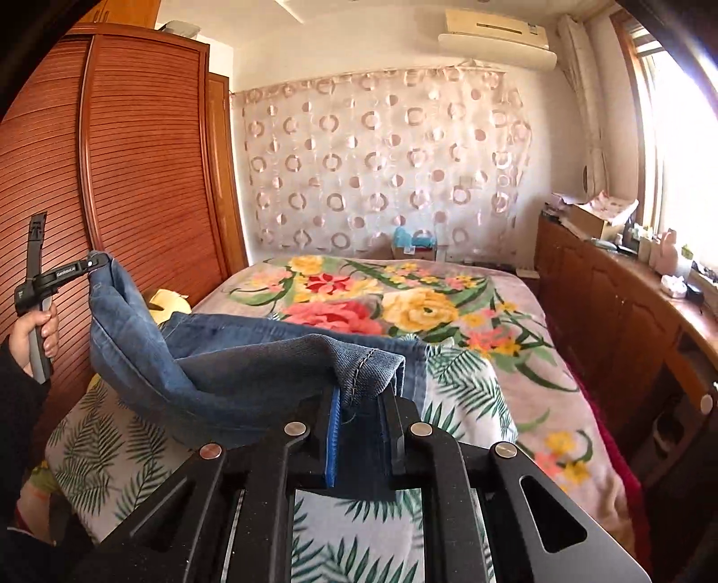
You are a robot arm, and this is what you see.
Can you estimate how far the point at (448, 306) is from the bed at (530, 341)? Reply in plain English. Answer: The point at (448, 306) lies at a distance from the bed at (530, 341) of about 12.5 inches.
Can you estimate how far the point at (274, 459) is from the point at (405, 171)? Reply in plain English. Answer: The point at (274, 459) lies at a distance from the point at (405, 171) of about 81.0 inches.
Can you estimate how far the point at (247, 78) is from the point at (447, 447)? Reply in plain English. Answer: The point at (247, 78) lies at a distance from the point at (447, 447) of about 103.5 inches.
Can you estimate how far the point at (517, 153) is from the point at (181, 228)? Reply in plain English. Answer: The point at (517, 153) lies at a distance from the point at (181, 228) of about 82.8 inches.
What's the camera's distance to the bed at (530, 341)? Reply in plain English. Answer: From the lens, the bed at (530, 341) is about 28.7 inches away.
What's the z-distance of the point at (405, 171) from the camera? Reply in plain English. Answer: The point at (405, 171) appears at a camera distance of 71.4 inches.
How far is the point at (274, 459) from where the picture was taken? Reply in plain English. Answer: The depth at the point at (274, 459) is 2.4 inches.
